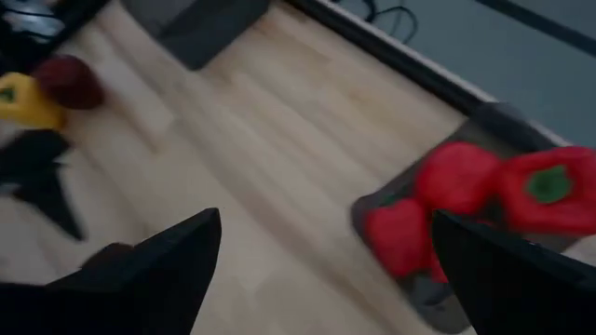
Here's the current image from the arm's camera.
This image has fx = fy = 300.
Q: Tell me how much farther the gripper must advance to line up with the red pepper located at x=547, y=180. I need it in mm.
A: Approx. 116 millimetres
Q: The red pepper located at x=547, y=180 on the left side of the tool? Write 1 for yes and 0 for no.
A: 0
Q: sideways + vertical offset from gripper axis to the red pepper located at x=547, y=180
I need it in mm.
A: Right 178 millimetres / down 33 millimetres
